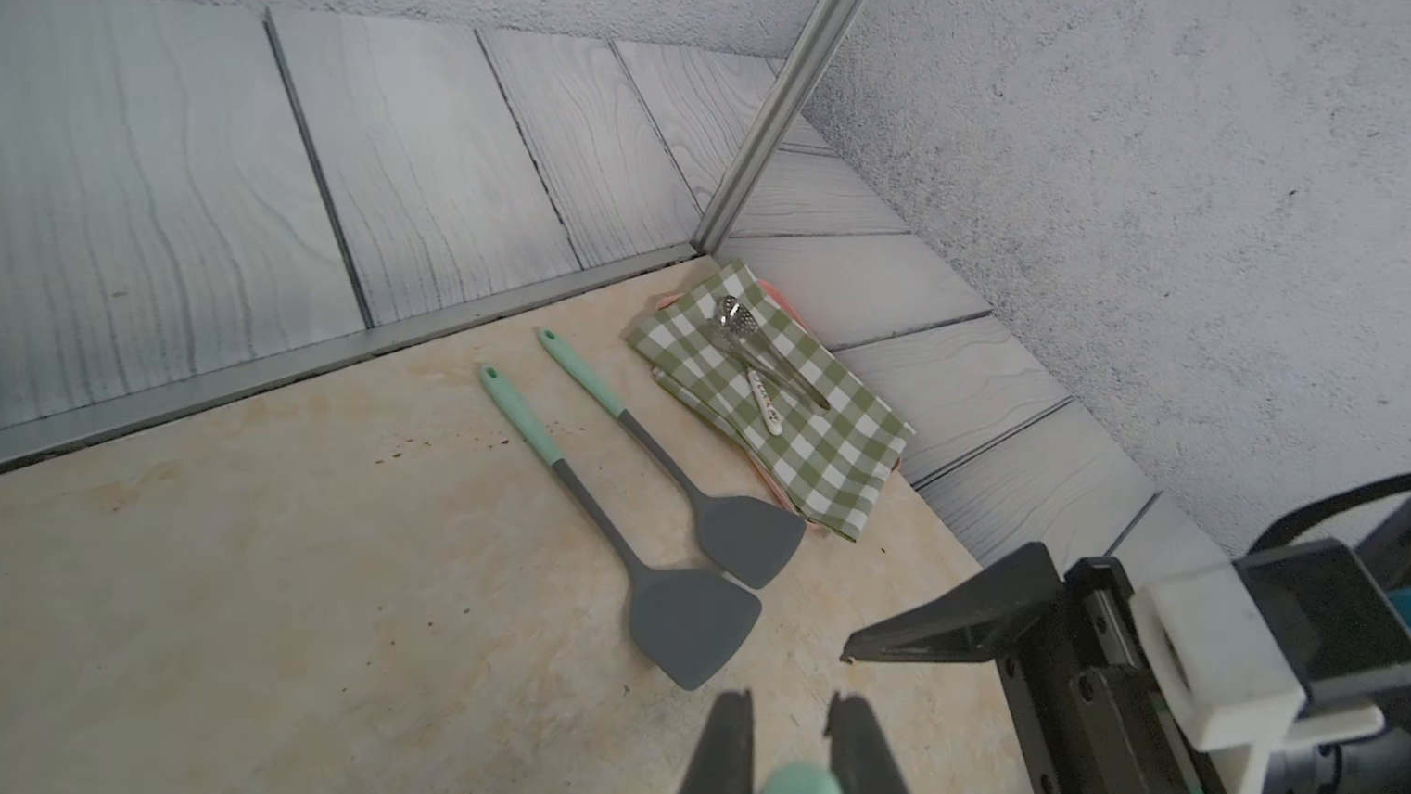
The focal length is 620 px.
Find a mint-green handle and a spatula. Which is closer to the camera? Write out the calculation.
Mint-green handle: pixel (551, 339), depth: about 60.3 cm
Spatula: pixel (692, 613), depth: about 49.6 cm
Depths: 49.6 < 60.3
Closer: spatula
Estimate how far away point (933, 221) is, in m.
0.716
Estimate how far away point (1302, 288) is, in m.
0.555
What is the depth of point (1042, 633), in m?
0.228
